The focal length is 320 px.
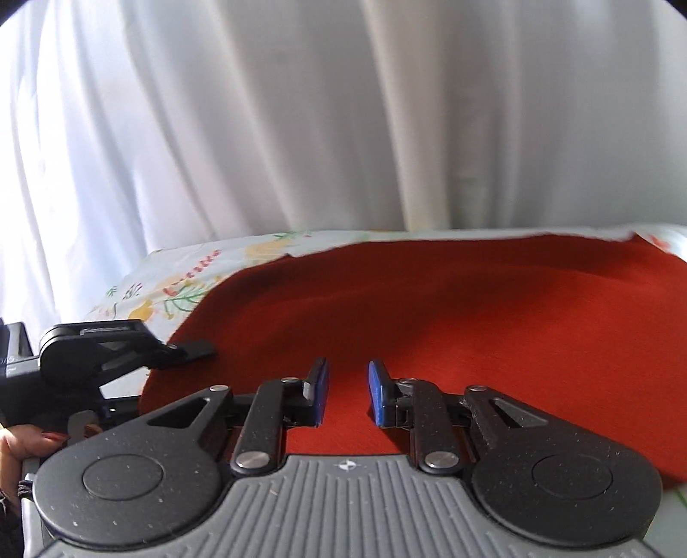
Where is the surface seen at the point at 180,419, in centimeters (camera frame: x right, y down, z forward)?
(-4.4, 3.4, 7.1)

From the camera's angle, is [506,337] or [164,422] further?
[506,337]

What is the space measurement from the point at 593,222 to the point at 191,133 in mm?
635

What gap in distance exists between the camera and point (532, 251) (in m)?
0.270

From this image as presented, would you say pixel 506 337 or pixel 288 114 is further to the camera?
pixel 288 114

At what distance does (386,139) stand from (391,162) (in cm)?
3.3

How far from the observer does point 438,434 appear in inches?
2.52

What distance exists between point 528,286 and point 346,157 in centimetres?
29.3

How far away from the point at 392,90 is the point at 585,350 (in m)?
0.314

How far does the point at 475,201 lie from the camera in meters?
0.400

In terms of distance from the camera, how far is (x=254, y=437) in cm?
6.3

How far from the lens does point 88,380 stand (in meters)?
0.169

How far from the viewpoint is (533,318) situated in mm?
200

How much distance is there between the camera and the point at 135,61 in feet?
1.162

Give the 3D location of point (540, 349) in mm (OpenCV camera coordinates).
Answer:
(127, 39, 180)

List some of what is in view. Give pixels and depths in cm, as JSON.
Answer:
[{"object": "printed sheet", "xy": [172, 288], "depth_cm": 44.9}, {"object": "white curtain", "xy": [344, 120], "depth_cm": 37.4}]

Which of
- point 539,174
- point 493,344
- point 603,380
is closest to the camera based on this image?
point 603,380

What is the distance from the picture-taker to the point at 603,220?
0.334m
